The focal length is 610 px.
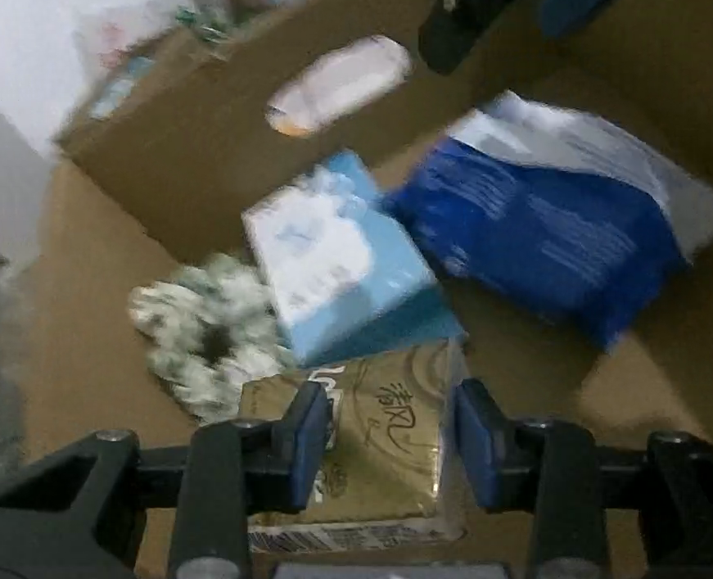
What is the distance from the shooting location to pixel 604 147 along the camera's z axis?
0.203 m

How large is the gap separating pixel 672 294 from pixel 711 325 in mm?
22

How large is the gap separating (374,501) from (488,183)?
5.50 inches

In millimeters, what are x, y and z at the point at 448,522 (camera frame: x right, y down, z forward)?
(19, 50, 124)

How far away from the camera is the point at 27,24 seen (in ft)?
4.134

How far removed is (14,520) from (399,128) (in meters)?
0.286

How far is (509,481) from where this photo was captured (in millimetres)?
97

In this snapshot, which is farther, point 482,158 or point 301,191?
point 301,191

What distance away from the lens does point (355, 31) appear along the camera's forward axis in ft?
0.915

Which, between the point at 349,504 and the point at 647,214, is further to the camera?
the point at 647,214

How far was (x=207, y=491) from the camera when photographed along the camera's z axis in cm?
8.1

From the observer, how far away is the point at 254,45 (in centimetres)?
27.3

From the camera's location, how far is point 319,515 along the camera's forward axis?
0.430 ft

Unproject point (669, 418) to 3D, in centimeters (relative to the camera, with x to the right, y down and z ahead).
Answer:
(11.2, 4.8, 19.8)

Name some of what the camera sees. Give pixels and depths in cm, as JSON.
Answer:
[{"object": "gold tissue pack", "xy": [377, 453], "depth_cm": 13.4}]

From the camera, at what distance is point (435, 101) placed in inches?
12.32

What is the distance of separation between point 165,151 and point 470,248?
0.163 metres
